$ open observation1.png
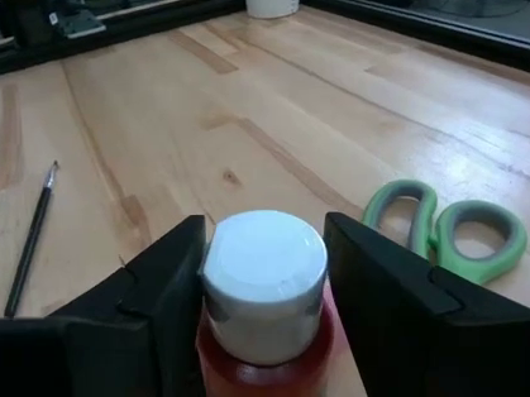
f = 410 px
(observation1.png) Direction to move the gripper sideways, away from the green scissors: left.
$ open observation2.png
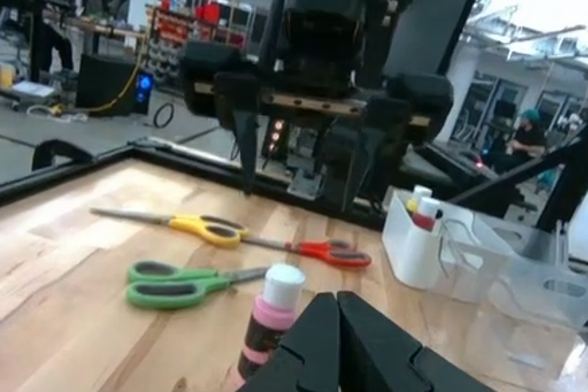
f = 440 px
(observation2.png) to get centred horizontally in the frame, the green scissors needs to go right.
